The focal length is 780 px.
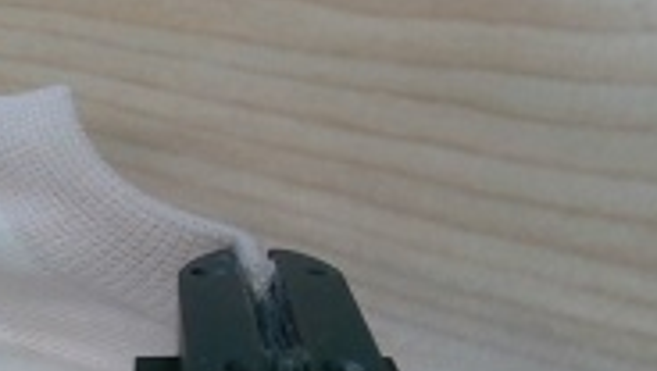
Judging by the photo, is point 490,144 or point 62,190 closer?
point 62,190

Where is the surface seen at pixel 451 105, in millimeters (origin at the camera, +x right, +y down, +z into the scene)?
(21, -14, 148)

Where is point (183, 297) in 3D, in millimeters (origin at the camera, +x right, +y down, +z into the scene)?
(-17, 13, 88)

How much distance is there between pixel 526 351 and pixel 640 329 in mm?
16

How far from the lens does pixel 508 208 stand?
0.442 feet

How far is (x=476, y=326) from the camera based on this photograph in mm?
123

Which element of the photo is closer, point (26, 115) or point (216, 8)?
point (26, 115)

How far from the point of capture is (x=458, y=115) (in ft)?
0.48

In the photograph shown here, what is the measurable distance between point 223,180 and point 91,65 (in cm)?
4.6

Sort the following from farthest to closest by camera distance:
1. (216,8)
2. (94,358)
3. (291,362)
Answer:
(216,8), (94,358), (291,362)

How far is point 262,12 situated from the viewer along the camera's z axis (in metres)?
0.17

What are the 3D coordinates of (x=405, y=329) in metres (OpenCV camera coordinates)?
(0.012, 0.023, 0.125)

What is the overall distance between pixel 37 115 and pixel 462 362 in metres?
0.08

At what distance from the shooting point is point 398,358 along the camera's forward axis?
12.2cm

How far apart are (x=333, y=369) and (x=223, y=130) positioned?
0.08 metres

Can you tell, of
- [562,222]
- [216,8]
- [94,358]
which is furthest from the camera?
[216,8]

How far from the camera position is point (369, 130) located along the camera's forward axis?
147 mm

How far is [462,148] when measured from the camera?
5.62 inches

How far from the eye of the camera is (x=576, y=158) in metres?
0.14

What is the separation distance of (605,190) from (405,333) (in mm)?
40

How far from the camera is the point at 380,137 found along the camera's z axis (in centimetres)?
14.6

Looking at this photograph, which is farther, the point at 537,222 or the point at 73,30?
the point at 73,30
